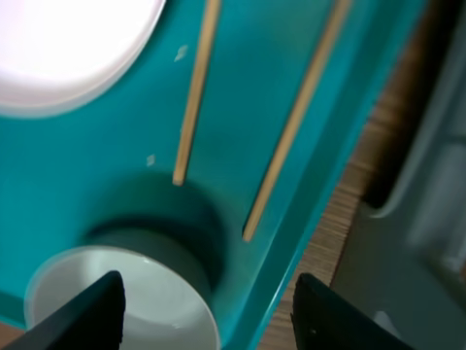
Question: Relative to my fingertips, how far to the side is the smooth round white plate at (26, 56), in cm? Roughly is fine. Reply in plain English.
Answer: Just about 11 centimetres left.

Question: How much does the wrist need to advance for the fingertips to be even with the smooth round white plate at (26, 56), in cm? Roughly is fine. Reply in plain English.
Answer: Roughly 13 centimetres.

